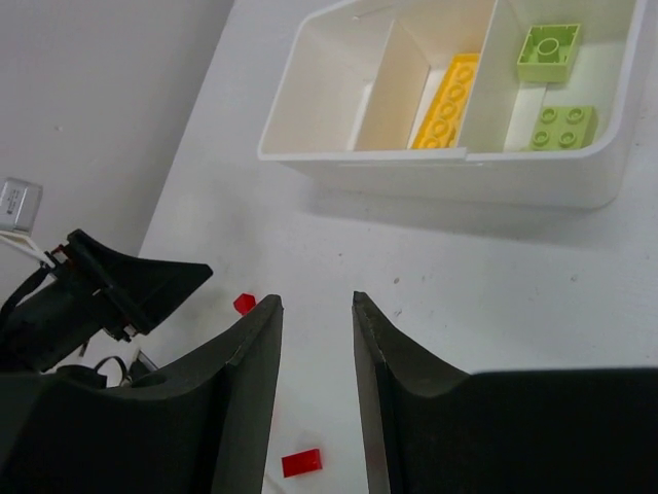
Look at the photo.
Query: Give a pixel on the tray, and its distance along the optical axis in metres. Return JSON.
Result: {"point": [431, 170], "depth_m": 0.25}
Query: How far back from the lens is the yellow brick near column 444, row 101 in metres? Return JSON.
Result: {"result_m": 0.33}
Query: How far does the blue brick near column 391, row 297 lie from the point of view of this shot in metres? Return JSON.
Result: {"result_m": null}
